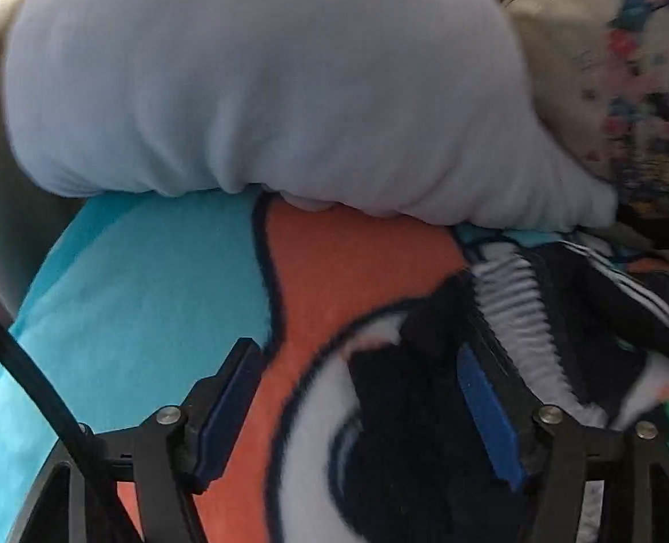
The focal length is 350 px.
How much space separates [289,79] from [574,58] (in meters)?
0.162

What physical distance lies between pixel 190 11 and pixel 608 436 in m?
0.194

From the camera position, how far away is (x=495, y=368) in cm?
9.2

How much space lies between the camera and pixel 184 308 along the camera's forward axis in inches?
7.03

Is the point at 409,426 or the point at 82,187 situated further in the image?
the point at 82,187

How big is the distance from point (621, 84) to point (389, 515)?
25.2cm

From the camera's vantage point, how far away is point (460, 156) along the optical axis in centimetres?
16.0

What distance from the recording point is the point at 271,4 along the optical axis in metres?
0.103

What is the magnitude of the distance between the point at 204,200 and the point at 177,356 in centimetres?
11.0

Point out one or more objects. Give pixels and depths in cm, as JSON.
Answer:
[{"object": "turquoise blanket", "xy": [145, 278], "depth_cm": 18.4}, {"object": "grey plush pillow", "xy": [248, 72], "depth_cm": 12.1}, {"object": "dark navy pants", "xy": [431, 472], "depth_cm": 13.8}]

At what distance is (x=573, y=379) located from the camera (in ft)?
0.471

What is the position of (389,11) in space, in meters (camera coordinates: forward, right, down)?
(0.109, 0.020, -0.101)

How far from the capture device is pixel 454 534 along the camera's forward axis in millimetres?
118

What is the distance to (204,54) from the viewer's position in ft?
0.371

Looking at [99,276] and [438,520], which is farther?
[99,276]

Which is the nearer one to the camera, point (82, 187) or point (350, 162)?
point (350, 162)

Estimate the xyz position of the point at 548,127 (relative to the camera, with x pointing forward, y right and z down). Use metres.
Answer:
(0.186, 0.140, -0.094)

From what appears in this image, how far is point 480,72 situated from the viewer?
13.0cm
